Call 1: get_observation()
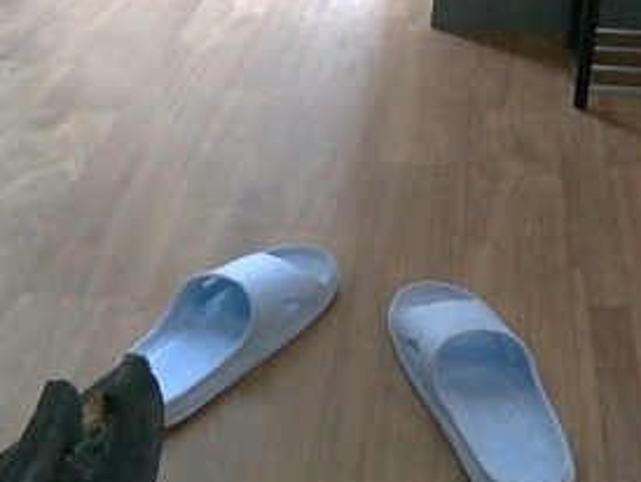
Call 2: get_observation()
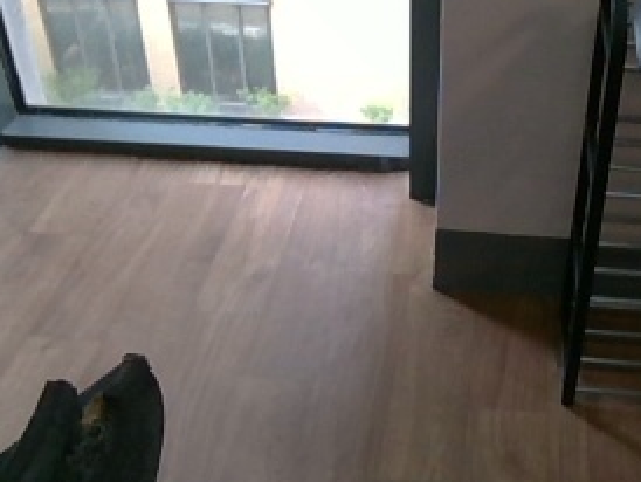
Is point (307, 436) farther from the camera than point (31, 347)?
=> nope
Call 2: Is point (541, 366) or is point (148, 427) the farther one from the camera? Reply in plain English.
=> That's point (541, 366).
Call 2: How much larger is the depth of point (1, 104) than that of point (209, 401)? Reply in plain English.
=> 59.7 cm, approximately.
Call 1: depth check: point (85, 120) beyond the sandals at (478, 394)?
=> yep
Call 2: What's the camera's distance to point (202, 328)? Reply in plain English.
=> It's roughly 128.0 cm from the lens.
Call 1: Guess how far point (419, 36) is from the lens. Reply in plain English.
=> Looks like 134.8 cm.
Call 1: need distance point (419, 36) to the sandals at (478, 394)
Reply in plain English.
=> About 74.6 cm, straight-line.
